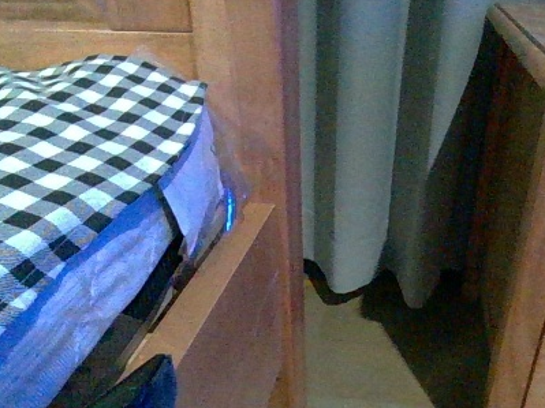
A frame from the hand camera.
To line up with the checked mattress cover at (29, 190), the gripper must shift left.
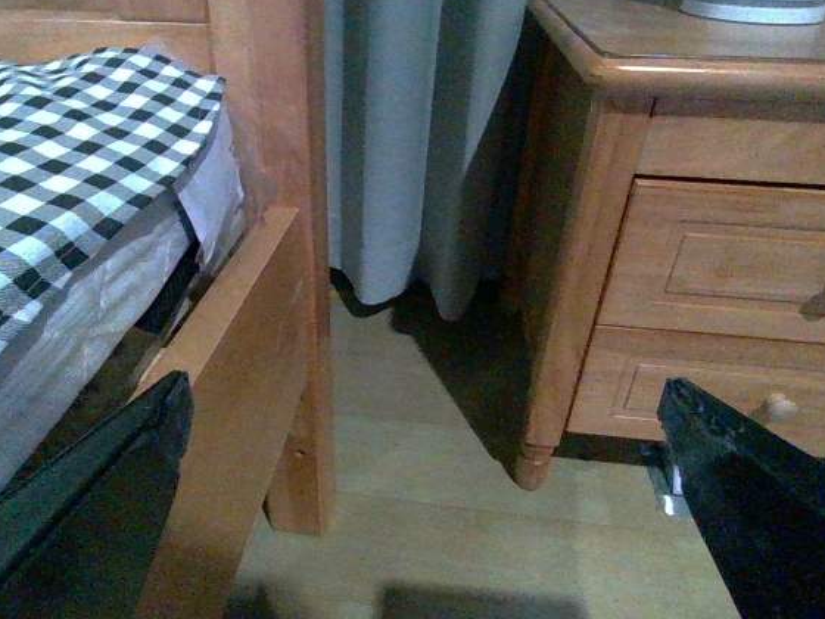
To line up with the checked sheet at (33, 193), the gripper must shift left.
